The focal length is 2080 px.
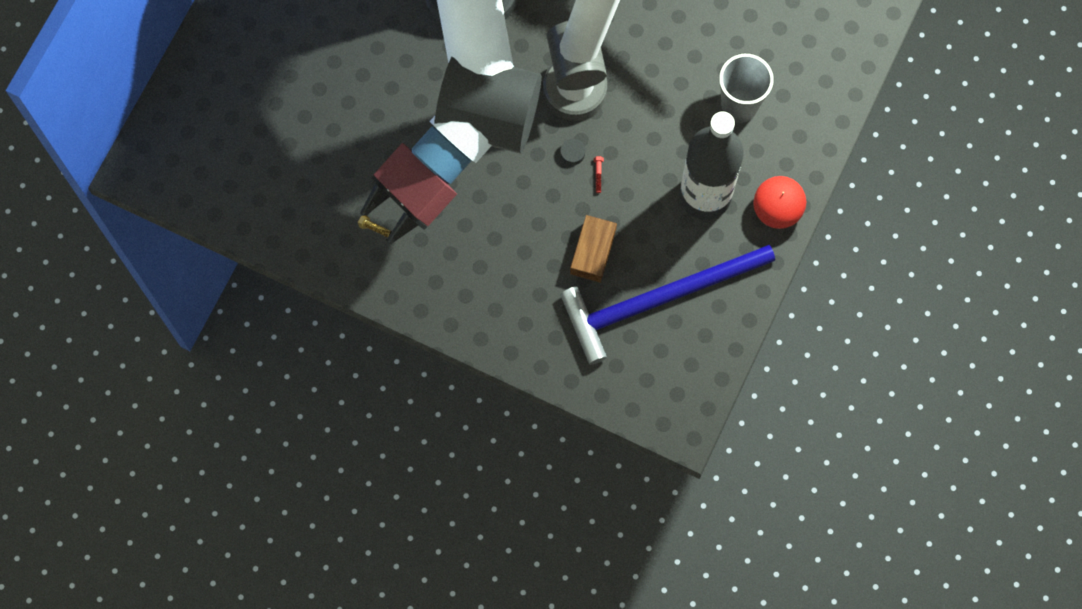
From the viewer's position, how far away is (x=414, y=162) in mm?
2773

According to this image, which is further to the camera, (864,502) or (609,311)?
(864,502)

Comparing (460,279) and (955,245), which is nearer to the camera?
(460,279)

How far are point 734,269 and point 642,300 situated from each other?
140mm

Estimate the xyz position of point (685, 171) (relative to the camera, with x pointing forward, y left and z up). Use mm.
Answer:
(2899, -202, 186)

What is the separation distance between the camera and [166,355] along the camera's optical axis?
3.929m

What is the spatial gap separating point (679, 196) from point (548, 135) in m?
0.213

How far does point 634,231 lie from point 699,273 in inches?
4.58

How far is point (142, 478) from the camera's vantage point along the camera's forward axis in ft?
12.687

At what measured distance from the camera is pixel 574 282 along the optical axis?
9.807ft

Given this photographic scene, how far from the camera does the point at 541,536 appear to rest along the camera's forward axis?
383.7 centimetres

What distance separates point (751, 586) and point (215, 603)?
0.983m

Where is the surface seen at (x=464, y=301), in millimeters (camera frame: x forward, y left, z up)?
(2982, 109, 4)

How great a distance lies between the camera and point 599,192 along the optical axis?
301.7 centimetres

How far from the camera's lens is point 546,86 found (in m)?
3.032

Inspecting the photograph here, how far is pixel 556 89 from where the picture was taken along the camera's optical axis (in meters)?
3.030

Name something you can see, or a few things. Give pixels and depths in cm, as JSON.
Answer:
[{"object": "cup", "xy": [744, 86], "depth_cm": 304.9}, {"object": "block", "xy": [593, 248], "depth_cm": 296.7}]

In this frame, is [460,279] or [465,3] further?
[460,279]
